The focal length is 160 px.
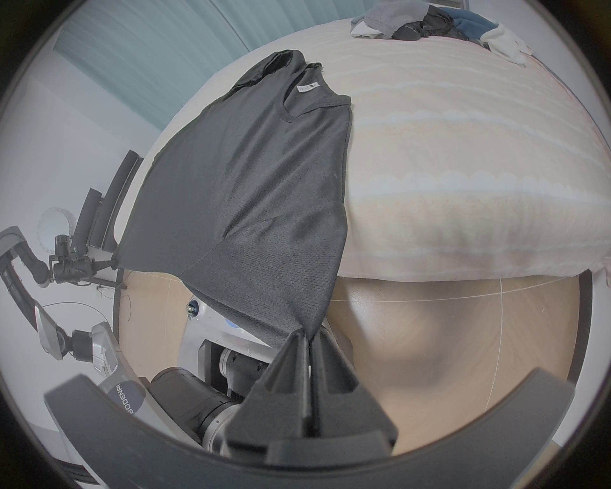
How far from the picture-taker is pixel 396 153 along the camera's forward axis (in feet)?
0.377

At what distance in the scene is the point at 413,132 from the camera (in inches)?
4.42

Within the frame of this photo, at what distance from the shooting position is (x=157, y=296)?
36.30 inches

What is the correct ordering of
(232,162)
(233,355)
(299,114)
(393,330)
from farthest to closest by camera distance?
(393,330)
(233,355)
(232,162)
(299,114)

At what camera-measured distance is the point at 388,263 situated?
18.0cm

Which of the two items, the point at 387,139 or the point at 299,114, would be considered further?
the point at 299,114

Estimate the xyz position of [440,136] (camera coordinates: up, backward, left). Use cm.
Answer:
(9.4, -10.2, -11.8)

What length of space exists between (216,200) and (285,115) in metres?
0.141

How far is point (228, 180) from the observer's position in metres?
0.190

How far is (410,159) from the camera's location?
0.361 ft

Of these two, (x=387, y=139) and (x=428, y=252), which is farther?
(x=428, y=252)

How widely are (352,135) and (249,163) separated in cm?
11.9

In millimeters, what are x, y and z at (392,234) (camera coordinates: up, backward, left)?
(9, -136, -78)

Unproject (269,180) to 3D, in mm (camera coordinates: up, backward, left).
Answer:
(64, -156, 36)

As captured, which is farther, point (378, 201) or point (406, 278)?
point (406, 278)

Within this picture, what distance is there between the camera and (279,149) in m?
0.163

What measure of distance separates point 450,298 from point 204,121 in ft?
2.709

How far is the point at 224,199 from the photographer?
18.6 centimetres

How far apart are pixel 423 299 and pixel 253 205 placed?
0.542m

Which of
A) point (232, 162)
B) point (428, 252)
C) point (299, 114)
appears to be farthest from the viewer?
point (232, 162)

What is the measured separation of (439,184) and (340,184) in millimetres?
79

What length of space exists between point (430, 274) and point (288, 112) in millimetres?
281

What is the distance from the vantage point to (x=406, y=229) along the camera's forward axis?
0.127 metres
